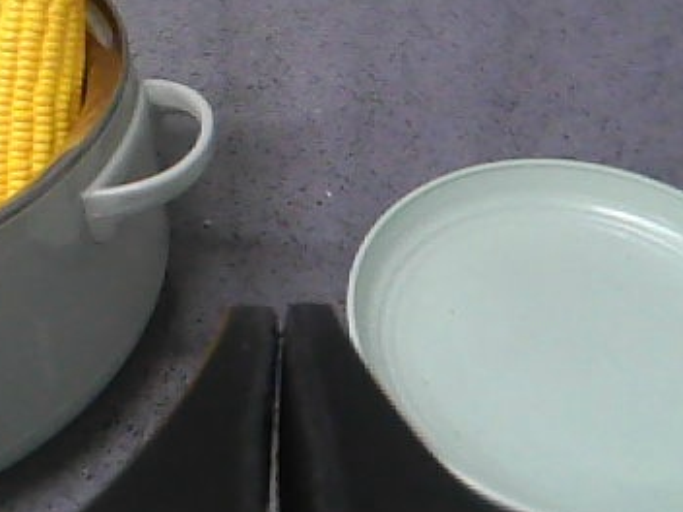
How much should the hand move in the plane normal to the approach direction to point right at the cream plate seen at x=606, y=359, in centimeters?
right by 14.4, down by 17.1

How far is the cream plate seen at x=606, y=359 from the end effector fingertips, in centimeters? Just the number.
34.1

